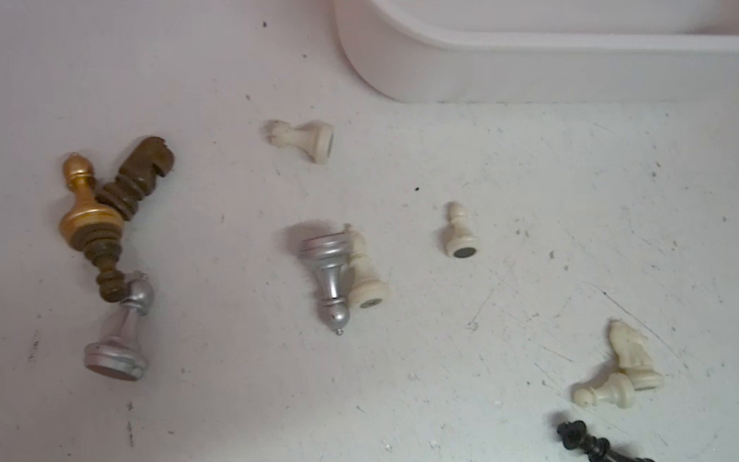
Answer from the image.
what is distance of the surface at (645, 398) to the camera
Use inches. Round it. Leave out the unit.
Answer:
10
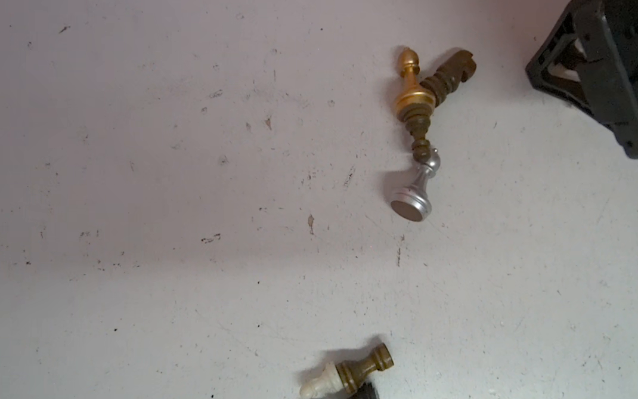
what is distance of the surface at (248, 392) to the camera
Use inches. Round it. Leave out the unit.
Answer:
9
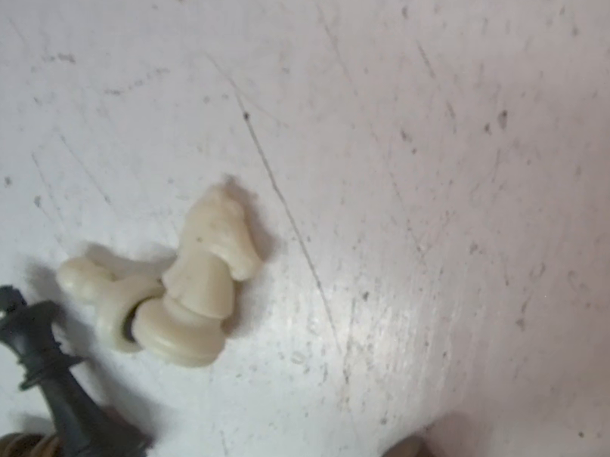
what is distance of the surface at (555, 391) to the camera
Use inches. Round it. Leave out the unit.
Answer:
4
